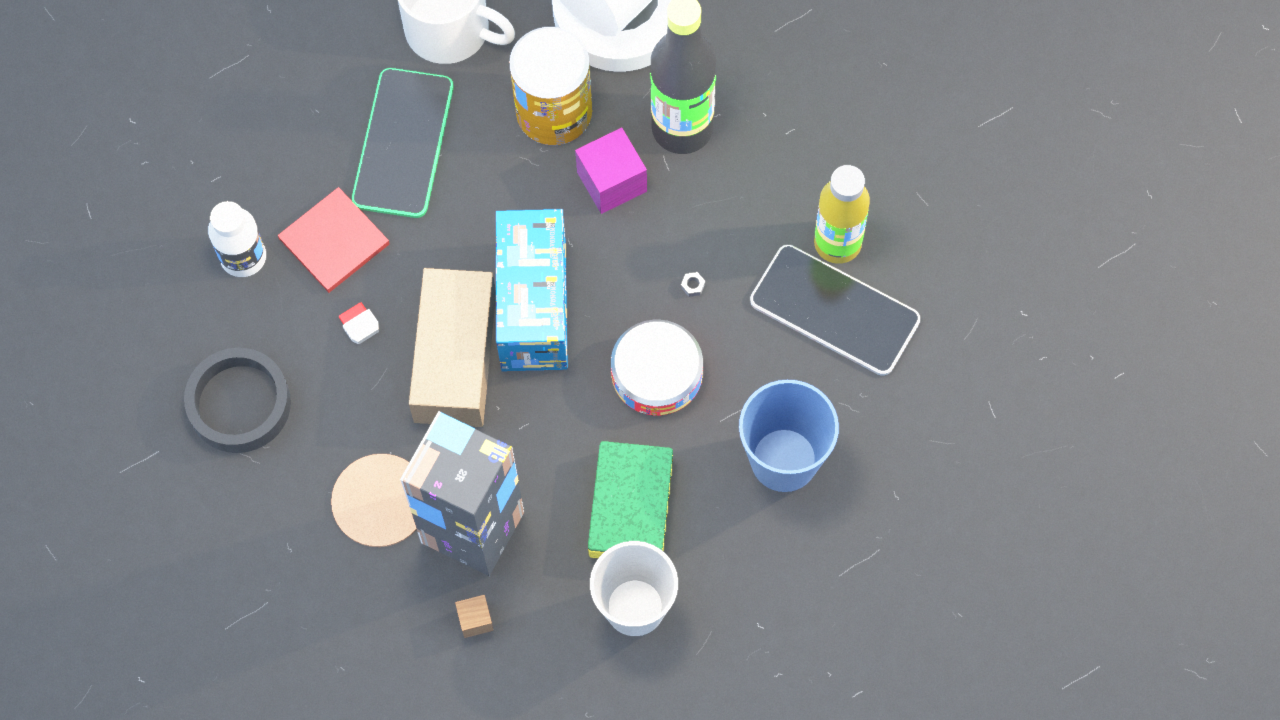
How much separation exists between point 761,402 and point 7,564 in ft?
2.298

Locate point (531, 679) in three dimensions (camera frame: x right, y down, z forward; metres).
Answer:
(-0.097, 0.285, 2.216)

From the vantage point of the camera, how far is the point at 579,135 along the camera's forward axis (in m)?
2.397

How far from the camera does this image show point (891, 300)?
7.648 feet

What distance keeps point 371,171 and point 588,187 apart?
0.210 meters

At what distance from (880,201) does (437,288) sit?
43.4 cm

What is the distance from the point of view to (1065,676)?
7.255 ft

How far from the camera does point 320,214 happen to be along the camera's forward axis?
2368 mm

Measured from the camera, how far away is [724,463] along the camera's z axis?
7.496 feet

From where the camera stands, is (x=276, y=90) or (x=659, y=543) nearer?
(x=659, y=543)

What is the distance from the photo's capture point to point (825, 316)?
232.6 centimetres

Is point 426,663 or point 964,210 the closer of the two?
point 426,663

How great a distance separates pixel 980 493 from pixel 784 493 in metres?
0.179

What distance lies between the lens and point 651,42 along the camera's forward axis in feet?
7.872

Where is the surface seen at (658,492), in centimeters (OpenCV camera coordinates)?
(1.7, 12.0, 224.5)

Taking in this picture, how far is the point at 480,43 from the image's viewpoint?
243.3 cm
